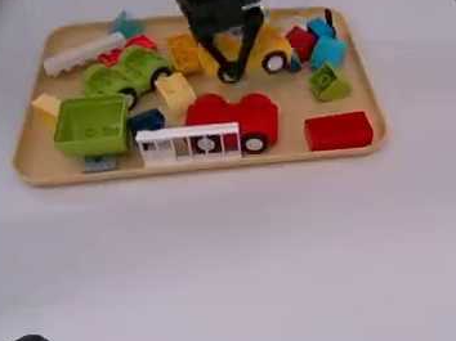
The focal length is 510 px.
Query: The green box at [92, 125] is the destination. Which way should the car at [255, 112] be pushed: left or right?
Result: left
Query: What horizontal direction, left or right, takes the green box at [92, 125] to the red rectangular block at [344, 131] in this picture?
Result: right
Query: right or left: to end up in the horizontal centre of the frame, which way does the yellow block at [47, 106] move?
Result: right
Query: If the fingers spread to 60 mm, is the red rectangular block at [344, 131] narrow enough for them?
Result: yes
